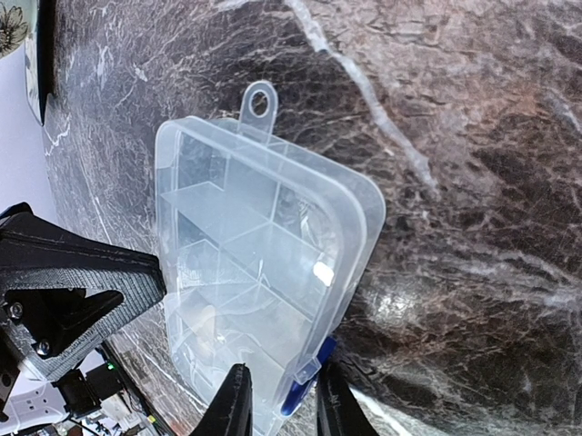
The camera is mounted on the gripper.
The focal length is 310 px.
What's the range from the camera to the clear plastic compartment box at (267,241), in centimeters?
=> 9 cm.
